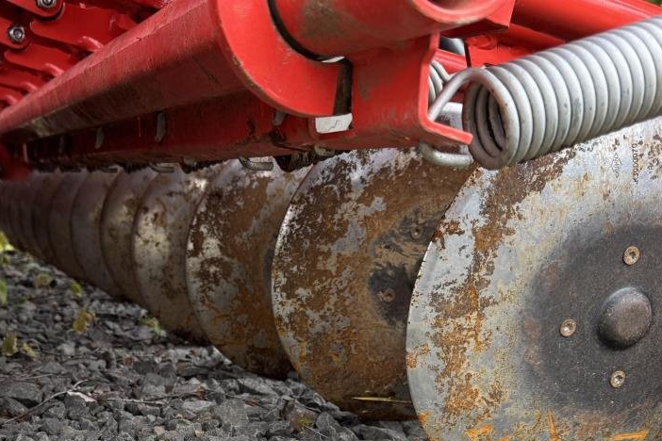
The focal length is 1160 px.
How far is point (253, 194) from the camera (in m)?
2.145
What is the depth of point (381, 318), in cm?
180.2
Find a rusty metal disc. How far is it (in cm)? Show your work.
Location: (356, 272)
Endpoints: (335, 403), (378, 150)
Size in the image = sqrt((378 - 335)**2 + (403 - 150)**2) = 257 px
Physical size ~ 40.0 cm
Distance = focal length * physical size / size in the image = 1160 * 40.0 / 257 = 180.5 cm
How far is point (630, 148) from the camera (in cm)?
145.0
